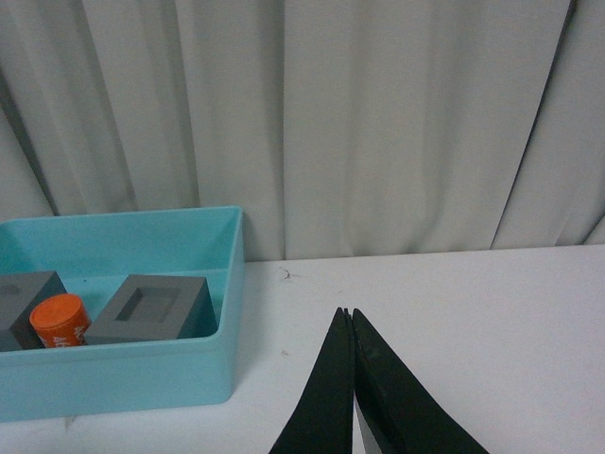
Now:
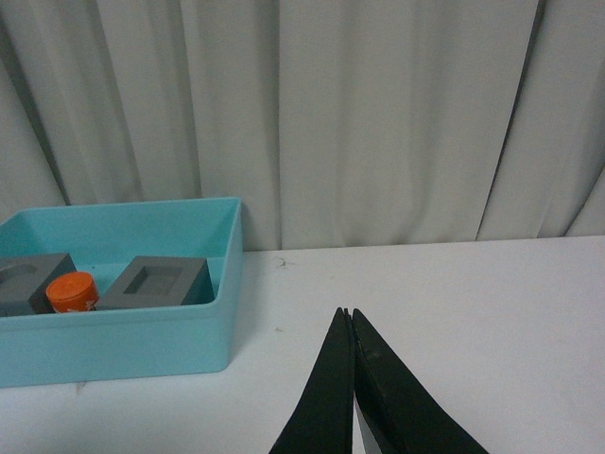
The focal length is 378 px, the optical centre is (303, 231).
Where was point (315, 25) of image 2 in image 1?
[324, 19]
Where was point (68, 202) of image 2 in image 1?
[55, 211]
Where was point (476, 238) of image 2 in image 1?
[491, 247]
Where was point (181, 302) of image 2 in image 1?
[179, 331]
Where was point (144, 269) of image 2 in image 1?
[138, 290]
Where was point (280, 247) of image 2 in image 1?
[284, 257]
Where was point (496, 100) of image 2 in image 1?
[520, 102]
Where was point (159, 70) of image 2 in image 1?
[151, 70]
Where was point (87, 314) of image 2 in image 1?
[74, 350]
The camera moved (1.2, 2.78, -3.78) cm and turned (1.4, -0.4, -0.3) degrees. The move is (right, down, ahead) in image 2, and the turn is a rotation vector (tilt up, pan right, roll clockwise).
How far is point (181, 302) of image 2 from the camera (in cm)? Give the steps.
Same point in image 1: (179, 331)
Lens distortion: small
Corrected for the turn = (179, 331) rotated by (-1.4, 0.4, 0.3) degrees = (181, 340)
Shift in y = 340 - 302 = 38 px
Pixels from centre = 340 - 231 = 109 px
Depth = (focal length * move down - pixels from centre * move ahead) / shift = (378 * 2.78 - 109 * (-3.78)) / 38 = (1050.84 - (-412.02)) / 38 = 1462.86 / 38 = 38.5 cm
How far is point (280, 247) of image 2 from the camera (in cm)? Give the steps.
Same point in image 1: (284, 257)
Lens distortion: small
Corrected for the turn = (284, 257) rotated by (-1.4, 0.4, 0.3) degrees = (286, 266)
Shift in y = 266 - 247 = 19 px
Pixels from centre = 266 - 231 = 35 px
Depth = (focal length * move down - pixels from centre * move ahead) / shift = (378 * 2.78 - 35 * (-3.78)) / 19 = (1050.84 - (-132.3)) / 19 = 1183.14 / 19 = 62.3 cm
